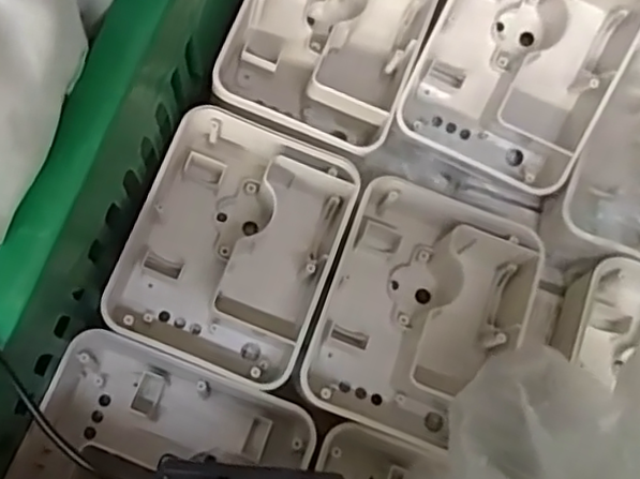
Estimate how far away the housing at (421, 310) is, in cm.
36.3
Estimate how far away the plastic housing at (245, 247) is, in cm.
36.0
